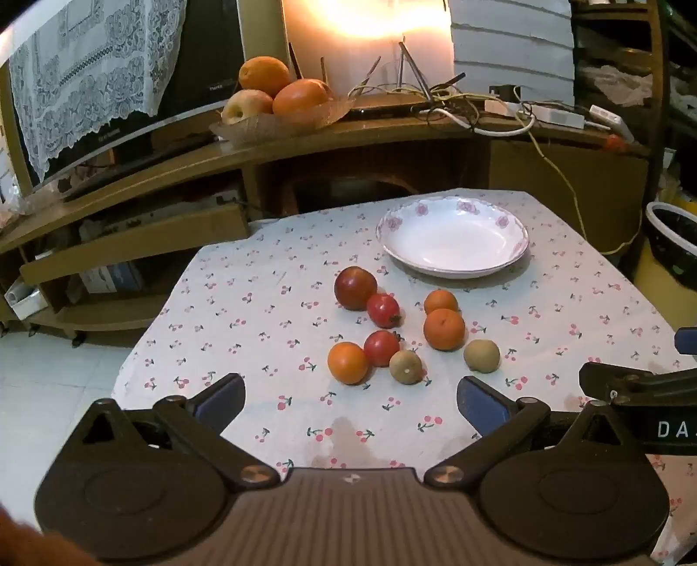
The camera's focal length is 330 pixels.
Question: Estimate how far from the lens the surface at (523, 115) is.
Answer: Around 51.1 cm.

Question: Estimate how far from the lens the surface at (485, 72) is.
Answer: Around 61.7 cm.

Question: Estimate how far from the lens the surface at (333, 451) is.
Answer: Around 20.3 cm.

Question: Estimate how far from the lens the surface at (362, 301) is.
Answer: Around 30.3 cm.

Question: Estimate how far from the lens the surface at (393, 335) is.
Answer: Around 25.7 cm.

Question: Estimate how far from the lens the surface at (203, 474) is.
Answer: Around 5.4 cm.

